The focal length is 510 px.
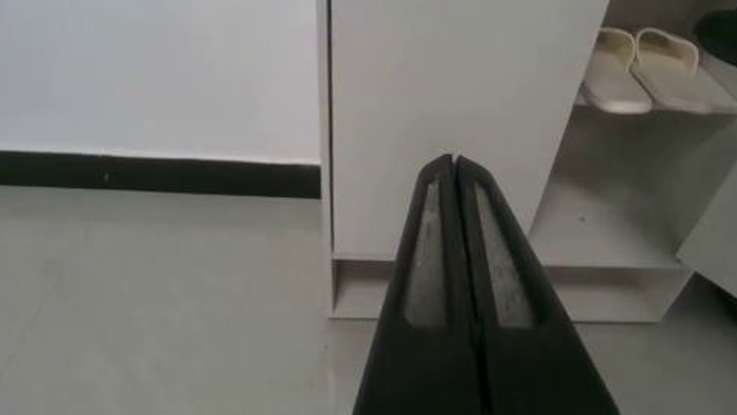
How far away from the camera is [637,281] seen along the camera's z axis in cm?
82.5

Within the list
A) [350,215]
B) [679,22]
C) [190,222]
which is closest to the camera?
[350,215]

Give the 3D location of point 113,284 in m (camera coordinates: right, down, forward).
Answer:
(-0.391, 0.118, 0.812)

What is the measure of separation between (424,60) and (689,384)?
0.64m

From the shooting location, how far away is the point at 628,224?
0.74 metres

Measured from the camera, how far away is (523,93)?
0.49 meters

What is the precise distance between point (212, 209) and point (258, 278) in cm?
18.3

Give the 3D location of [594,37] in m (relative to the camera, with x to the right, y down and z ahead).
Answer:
(0.213, -0.160, 0.452)

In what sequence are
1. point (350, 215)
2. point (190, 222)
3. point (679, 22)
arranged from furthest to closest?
point (190, 222), point (679, 22), point (350, 215)

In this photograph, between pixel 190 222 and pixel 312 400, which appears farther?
pixel 190 222

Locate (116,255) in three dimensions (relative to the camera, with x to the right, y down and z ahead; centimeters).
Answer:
(-40.6, 7.6, 85.3)

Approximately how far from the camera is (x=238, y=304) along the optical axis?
78.8 cm

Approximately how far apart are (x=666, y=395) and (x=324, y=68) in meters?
0.67

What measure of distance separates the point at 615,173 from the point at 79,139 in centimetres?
91.8

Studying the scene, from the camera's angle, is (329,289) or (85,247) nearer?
(329,289)

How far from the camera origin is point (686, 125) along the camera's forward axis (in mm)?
700

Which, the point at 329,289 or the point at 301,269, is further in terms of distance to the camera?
the point at 301,269

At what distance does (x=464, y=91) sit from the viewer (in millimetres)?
490

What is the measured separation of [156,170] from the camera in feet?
3.02

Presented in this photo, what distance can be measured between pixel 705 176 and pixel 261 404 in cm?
67.9

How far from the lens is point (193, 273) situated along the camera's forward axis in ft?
2.72

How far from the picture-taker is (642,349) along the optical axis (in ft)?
2.47

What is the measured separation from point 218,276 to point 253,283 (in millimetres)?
58
